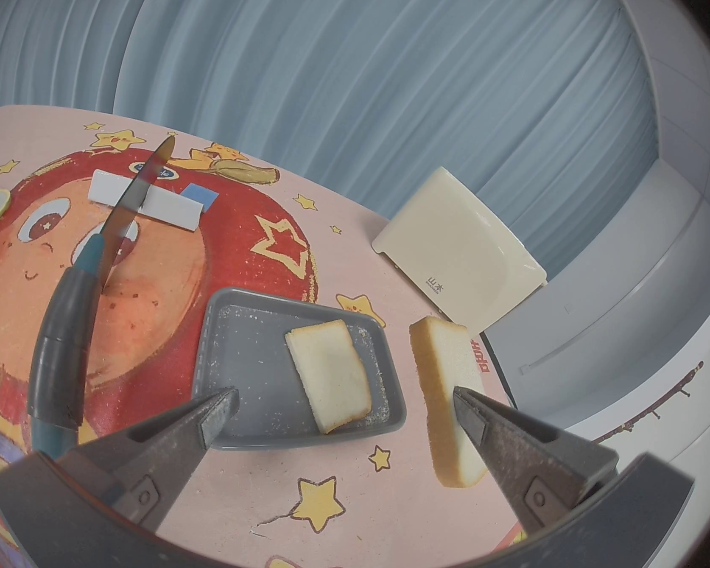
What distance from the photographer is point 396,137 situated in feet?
2.611

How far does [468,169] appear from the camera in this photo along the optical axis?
0.943 meters

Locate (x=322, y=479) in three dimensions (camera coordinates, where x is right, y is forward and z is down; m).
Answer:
(-0.018, 0.112, 0.125)

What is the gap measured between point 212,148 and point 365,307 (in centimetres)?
35.4

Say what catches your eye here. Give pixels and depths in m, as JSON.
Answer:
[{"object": "grey tray", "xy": [250, 353], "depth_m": 0.136}]

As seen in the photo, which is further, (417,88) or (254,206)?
(417,88)

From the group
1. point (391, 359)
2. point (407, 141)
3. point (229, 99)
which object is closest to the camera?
point (391, 359)

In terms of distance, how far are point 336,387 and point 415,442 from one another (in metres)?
0.096

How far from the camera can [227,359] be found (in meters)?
0.123

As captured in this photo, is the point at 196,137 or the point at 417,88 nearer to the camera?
the point at 196,137

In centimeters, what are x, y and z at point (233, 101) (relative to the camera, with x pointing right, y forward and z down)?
(-41.1, 57.2, -64.9)

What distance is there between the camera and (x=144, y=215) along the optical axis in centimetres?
14.7

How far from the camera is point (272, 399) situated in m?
0.125

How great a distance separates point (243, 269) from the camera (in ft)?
0.602

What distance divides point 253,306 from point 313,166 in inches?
33.01

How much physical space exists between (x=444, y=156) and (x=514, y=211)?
63.7cm

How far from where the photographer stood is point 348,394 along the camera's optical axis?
0.149 meters

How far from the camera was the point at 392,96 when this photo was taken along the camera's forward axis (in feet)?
2.183
